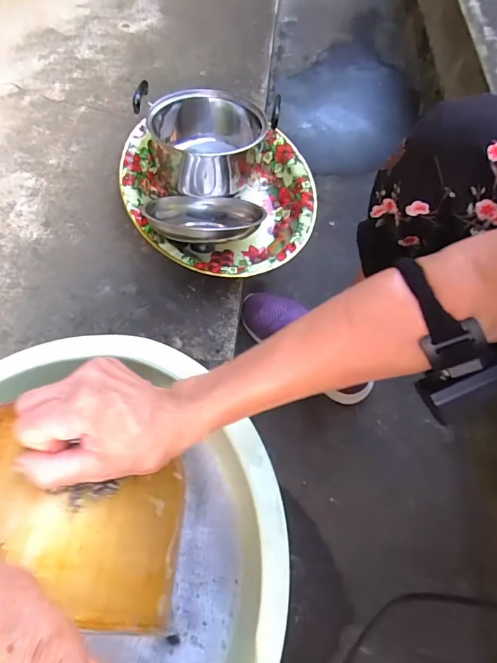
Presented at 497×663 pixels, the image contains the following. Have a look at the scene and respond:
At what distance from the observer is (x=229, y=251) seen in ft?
2.157

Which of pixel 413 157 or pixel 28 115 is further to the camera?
pixel 28 115

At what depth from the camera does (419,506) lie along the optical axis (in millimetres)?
654

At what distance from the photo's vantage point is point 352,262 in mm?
862

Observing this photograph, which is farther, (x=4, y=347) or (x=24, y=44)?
(x=24, y=44)

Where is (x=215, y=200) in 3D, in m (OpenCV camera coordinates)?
(-0.058, -0.226, 0.673)

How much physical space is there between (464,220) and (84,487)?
331 millimetres

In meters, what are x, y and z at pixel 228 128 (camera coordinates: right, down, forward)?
(-0.041, -0.415, 0.788)

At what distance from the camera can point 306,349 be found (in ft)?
0.955

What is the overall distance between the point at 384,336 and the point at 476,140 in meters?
0.163

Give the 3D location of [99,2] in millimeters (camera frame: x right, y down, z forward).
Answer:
(-382, -850, 931)

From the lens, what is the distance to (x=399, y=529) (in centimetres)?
64.7

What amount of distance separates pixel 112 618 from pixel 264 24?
118.5 cm

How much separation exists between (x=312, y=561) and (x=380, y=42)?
1.333 m

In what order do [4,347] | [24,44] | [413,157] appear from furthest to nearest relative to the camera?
1. [24,44]
2. [4,347]
3. [413,157]

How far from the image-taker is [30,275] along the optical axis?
0.602 m

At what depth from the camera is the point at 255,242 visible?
0.671 metres

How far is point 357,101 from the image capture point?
3.492 ft

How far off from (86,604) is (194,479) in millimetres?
166

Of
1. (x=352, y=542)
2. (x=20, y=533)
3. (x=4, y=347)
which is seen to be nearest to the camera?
(x=20, y=533)

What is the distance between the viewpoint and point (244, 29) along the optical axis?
0.945 m

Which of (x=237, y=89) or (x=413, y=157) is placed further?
(x=237, y=89)

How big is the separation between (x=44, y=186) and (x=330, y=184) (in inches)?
24.10
